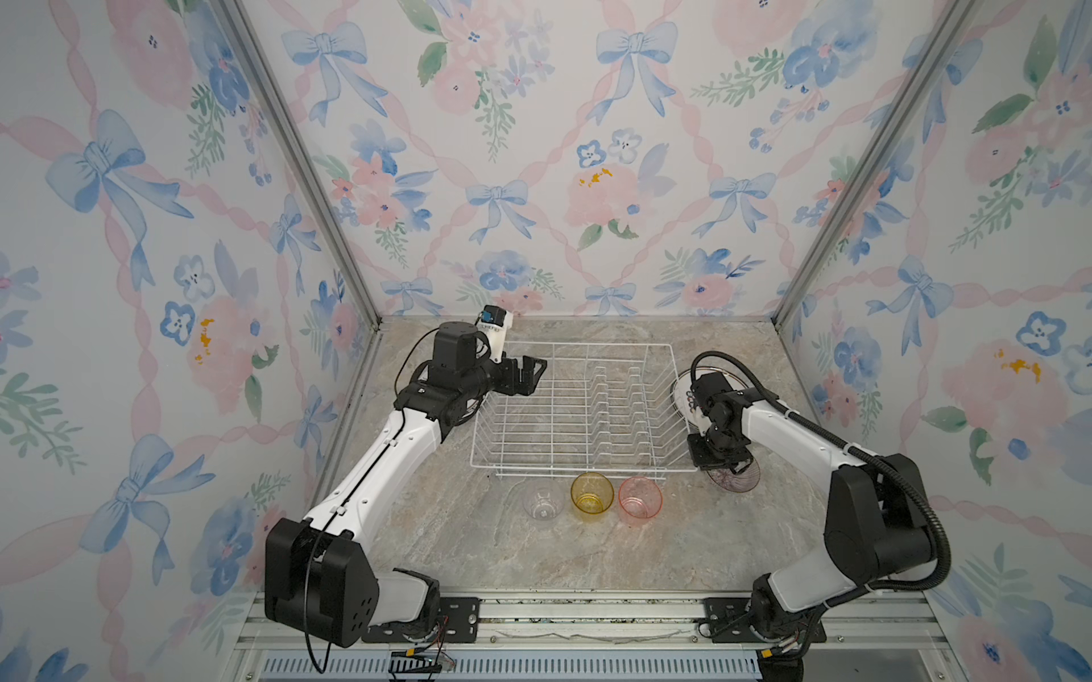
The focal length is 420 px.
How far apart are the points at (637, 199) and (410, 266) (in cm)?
60.3
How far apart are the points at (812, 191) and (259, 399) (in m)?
1.24
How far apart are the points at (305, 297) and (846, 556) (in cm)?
105.2
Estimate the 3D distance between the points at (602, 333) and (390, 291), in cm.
60.6
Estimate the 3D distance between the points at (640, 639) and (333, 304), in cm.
100.0
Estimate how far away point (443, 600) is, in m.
0.77
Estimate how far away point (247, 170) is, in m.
0.76
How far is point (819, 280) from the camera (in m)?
1.10
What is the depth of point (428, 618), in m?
0.67
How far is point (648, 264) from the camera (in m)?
1.13
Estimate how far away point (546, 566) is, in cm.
81.7
